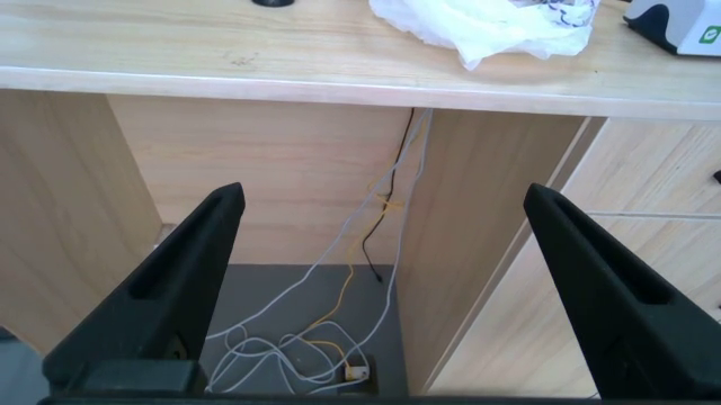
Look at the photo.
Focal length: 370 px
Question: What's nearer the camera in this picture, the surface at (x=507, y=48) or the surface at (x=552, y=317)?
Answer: surface at (x=507, y=48)

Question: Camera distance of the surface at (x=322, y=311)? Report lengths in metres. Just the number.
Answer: 1.210

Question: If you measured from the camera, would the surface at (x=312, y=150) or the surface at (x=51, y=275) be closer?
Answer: surface at (x=51, y=275)

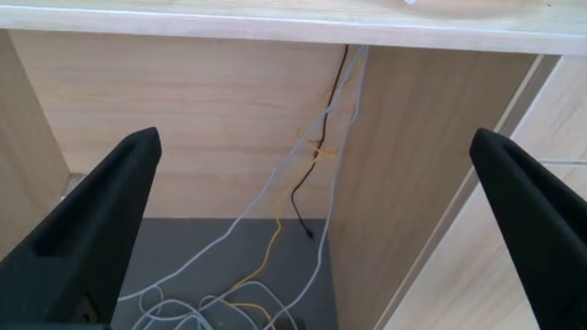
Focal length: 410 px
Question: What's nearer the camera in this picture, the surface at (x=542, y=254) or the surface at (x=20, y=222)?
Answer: surface at (x=542, y=254)

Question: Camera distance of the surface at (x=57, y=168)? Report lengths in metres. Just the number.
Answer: 1.072

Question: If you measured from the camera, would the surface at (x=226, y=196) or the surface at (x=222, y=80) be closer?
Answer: surface at (x=222, y=80)

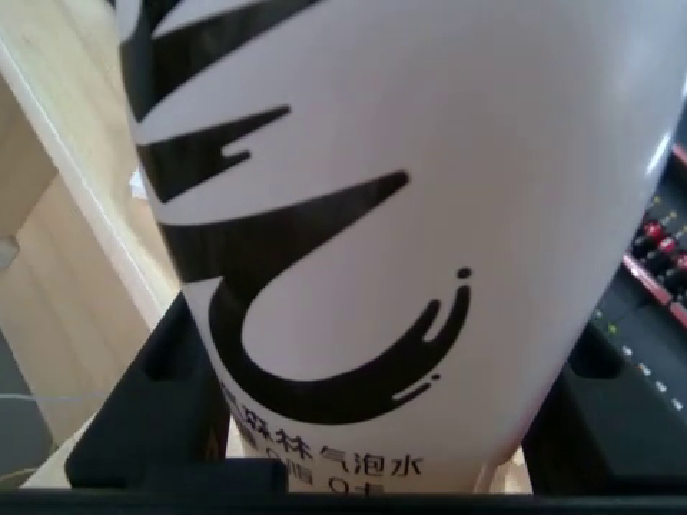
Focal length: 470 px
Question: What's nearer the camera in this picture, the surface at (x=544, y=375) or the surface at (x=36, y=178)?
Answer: surface at (x=544, y=375)

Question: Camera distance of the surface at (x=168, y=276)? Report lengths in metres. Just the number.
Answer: 0.364

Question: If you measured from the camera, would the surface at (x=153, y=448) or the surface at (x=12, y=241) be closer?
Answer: surface at (x=153, y=448)

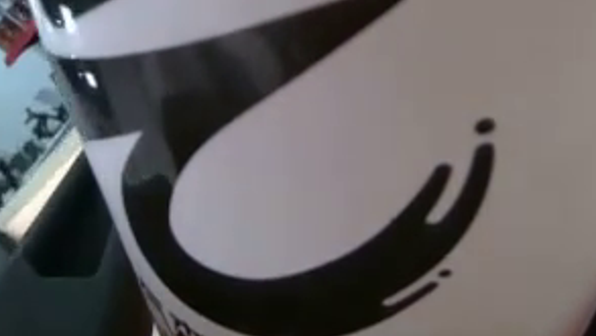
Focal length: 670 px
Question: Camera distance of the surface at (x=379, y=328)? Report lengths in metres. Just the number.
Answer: 0.070

